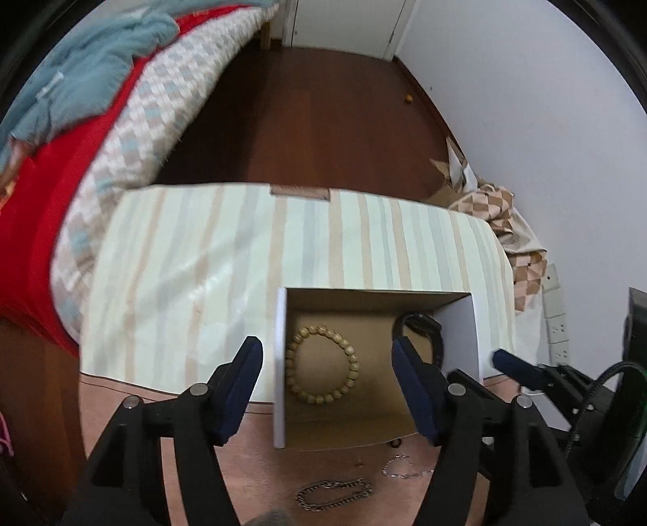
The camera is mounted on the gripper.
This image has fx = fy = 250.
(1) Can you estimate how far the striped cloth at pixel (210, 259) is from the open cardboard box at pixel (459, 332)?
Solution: 26.3 cm
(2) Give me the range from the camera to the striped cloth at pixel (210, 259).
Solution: 24.0 cm
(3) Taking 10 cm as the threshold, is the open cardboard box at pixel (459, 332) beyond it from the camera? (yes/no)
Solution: yes
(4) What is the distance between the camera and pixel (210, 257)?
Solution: 24.0 cm
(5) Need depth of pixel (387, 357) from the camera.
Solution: 23.8 cm
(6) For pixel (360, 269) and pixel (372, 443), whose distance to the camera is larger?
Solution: pixel (360, 269)
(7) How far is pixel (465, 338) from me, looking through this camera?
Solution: 20.4 cm
